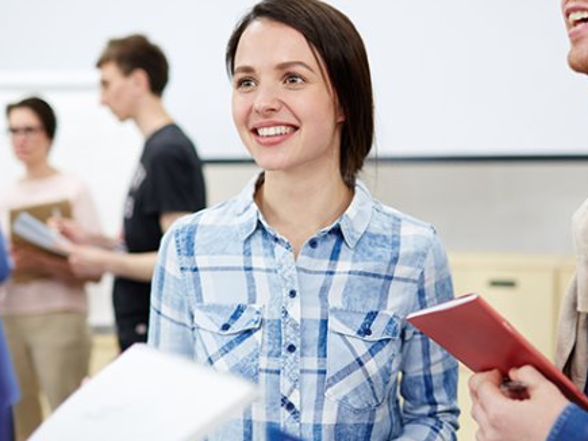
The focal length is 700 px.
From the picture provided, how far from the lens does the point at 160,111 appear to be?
2789 millimetres

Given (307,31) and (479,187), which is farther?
(479,187)

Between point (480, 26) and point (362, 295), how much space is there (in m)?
2.62

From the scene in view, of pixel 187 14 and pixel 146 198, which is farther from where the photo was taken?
pixel 187 14

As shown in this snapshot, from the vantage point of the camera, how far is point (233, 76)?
1.52m

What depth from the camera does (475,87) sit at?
11.8 ft

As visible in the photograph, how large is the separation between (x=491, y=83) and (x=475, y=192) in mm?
587

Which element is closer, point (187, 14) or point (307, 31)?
point (307, 31)

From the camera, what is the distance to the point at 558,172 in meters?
3.67

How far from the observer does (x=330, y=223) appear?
143 cm

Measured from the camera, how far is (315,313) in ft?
4.33

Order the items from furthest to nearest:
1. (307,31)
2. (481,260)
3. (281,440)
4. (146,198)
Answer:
(481,260) → (146,198) → (307,31) → (281,440)

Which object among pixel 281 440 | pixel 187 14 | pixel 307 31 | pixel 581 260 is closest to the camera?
pixel 281 440

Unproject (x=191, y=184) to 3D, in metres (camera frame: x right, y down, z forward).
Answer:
(-0.37, -0.13, 2.52)

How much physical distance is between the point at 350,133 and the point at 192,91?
9.37ft

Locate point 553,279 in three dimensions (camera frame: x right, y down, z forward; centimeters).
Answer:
(122, 28, 324)

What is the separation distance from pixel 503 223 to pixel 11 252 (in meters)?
2.46

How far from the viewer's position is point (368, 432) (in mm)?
1288

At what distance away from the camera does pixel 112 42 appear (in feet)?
9.48

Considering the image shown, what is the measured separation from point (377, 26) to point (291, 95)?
2.49 meters

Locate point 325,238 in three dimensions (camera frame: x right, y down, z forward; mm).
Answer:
(61, 36, 1370)

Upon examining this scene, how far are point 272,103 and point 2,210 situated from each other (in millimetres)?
2344

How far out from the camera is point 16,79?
12.6 ft
